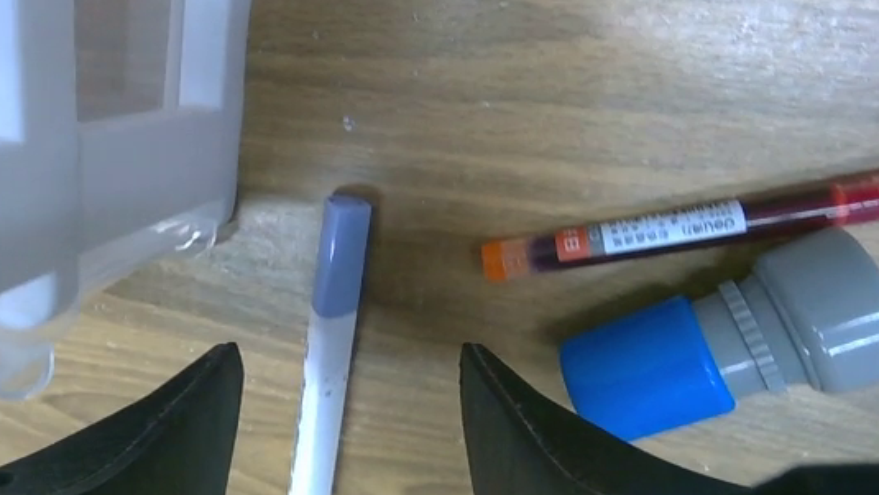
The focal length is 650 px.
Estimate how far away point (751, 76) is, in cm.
14.0
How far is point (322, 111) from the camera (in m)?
0.17
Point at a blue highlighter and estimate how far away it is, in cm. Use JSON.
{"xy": [730, 347], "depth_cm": 13.2}
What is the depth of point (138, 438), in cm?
9.3
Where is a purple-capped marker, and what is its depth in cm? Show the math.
Pixel: (324, 405)
Opposite edges: (303, 384), (347, 390)
Size in the image = sqrt((347 - 303)**2 + (390 - 384)**2) = 44 px
Physical size ~ 1.3 cm
Depth = focal length * physical size / size in the image = 650 * 1.3 / 44 = 19.2 cm
